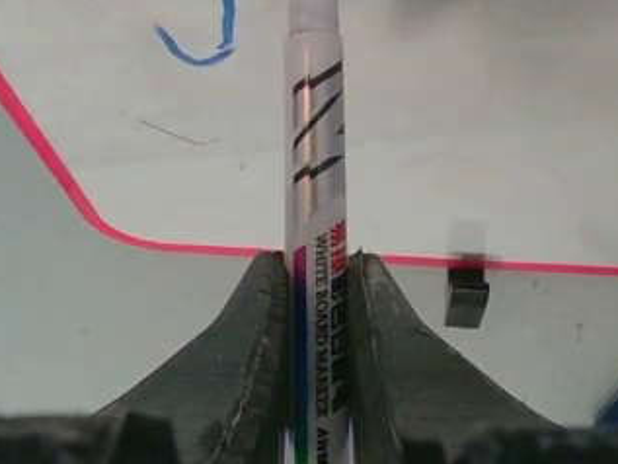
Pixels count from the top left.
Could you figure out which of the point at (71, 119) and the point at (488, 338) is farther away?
The point at (488, 338)
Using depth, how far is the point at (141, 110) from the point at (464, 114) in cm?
8.5 cm
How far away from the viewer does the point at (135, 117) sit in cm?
22.8 cm
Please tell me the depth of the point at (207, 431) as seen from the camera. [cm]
7.3 cm
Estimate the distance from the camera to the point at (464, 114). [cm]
21.1 cm
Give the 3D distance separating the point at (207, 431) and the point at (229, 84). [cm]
14.7 cm
